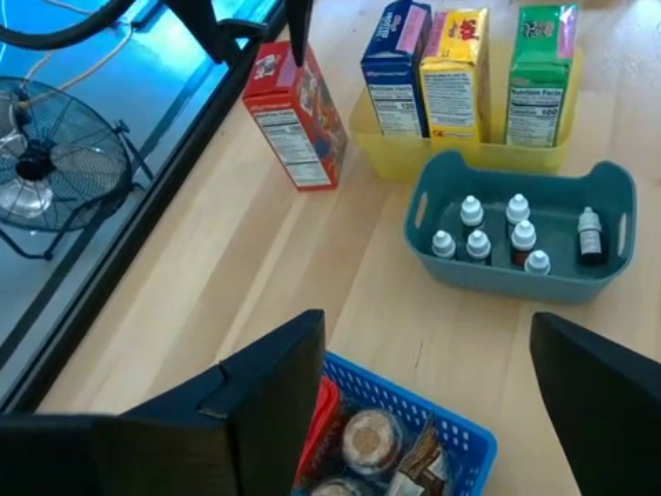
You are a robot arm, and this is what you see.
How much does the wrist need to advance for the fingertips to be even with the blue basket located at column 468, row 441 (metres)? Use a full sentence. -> The approach-axis offset between the TCP and the blue basket located at column 468, row 441 is 0.113 metres.
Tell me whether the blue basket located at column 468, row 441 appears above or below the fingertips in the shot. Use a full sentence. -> The blue basket located at column 468, row 441 appears below the fingertips in the shot.
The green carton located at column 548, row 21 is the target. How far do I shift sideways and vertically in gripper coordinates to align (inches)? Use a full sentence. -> The in-plane displacement from the gripper axis to the green carton located at column 548, row 21 amounts to 4.1 inches to the right and 4.0 inches up.
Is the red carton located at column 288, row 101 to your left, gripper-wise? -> Yes
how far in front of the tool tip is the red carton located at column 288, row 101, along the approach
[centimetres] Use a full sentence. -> Along where the gripper points, the separation between its tips and the red carton located at column 288, row 101 is 27.3 centimetres.
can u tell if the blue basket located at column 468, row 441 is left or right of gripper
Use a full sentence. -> The blue basket located at column 468, row 441 is positioned to the gripper's right.
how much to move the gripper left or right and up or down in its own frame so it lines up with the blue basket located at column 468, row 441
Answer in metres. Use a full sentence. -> To line the gripper up with the blue basket located at column 468, row 441 in its own frame, it should move 0.039 metres to the right and 0.140 metres down.
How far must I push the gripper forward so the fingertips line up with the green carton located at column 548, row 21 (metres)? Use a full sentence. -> For the fingertips to be even with the green carton located at column 548, row 21, the arm must advance 0.254 metres.
